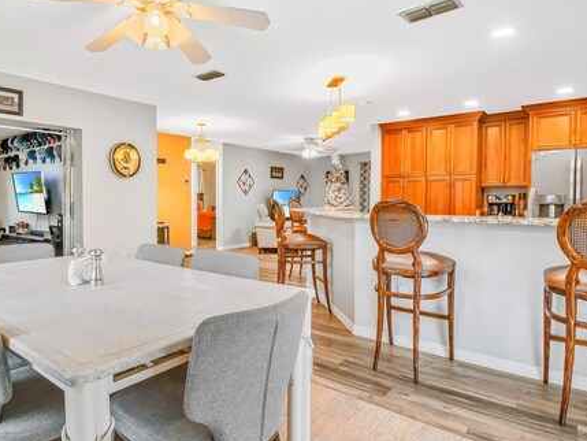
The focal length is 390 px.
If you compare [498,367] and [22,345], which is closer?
[22,345]

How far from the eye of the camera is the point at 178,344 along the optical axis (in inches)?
43.0

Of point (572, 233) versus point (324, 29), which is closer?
point (572, 233)

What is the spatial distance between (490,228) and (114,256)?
8.43 ft

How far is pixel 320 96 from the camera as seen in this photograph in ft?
15.6

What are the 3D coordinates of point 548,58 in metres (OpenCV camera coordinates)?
(2.18, -1.41, 3.66)

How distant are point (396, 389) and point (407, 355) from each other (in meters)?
0.56

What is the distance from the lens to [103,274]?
177cm

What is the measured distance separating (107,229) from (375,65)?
351cm

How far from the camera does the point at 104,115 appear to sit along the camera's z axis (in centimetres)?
445

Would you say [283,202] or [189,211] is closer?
[189,211]

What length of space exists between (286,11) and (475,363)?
2739 mm

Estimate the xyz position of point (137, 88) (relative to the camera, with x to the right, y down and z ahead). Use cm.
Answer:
(-178, -150, 421)

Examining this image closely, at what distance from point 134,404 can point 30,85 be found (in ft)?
12.8

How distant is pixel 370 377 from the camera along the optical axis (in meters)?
2.66

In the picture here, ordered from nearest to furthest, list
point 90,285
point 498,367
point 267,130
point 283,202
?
point 90,285 → point 498,367 → point 267,130 → point 283,202

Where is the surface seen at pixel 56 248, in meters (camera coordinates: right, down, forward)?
(-3.15, 0.37, 4.83)

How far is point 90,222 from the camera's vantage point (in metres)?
4.37

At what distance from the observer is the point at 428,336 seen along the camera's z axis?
3.12 m

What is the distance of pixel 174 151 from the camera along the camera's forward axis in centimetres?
736

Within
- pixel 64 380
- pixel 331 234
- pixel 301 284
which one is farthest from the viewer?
pixel 301 284

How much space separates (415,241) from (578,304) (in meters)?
1.03

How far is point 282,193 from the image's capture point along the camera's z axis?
34.8 ft
